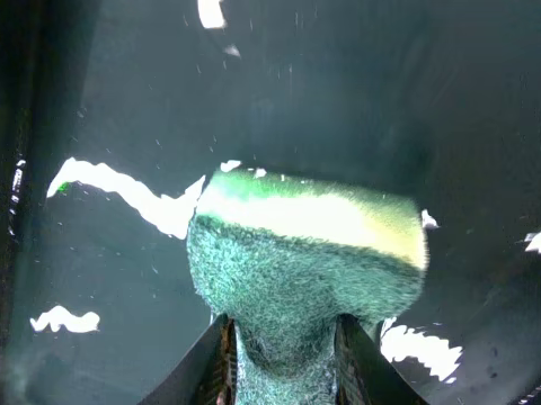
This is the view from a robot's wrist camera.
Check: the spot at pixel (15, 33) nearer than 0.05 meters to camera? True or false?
False
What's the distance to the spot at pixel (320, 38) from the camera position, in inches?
Depth: 3.2 inches.
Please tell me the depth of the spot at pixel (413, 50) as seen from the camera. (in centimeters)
About 7.9 centimeters.
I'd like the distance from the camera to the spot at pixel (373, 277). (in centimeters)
I'd estimate 8.4 centimeters.
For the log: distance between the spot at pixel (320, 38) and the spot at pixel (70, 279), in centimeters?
The distance is about 10.9 centimeters.
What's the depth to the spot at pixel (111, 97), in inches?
Somewhere near 3.7 inches.
